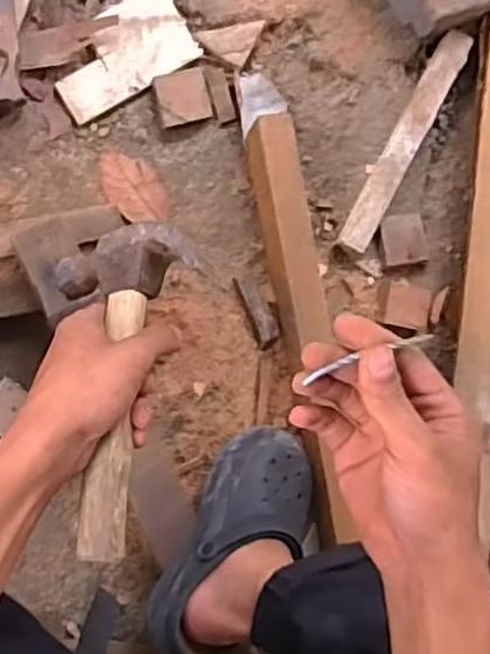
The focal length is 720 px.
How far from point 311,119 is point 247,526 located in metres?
0.50

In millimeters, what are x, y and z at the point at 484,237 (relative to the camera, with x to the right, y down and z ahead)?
(270, -103, 896)

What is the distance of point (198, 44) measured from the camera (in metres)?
0.89

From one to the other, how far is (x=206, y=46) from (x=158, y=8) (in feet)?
0.24

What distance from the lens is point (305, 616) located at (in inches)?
24.69

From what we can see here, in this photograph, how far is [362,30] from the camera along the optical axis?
3.062 ft

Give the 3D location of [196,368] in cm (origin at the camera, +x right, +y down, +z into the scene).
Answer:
(-6.2, 4.9, 84.7)

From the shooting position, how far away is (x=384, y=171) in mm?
898

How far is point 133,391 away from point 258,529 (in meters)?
0.34

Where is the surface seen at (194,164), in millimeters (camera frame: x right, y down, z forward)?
(-66, -197, 882)

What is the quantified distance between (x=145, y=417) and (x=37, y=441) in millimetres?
76

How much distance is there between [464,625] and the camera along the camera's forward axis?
380mm

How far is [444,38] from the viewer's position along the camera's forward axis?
940mm

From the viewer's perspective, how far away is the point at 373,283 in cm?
89.5

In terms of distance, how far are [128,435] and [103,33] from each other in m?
0.59

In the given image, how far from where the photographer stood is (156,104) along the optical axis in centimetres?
87.4

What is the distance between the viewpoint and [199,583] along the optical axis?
2.281 feet
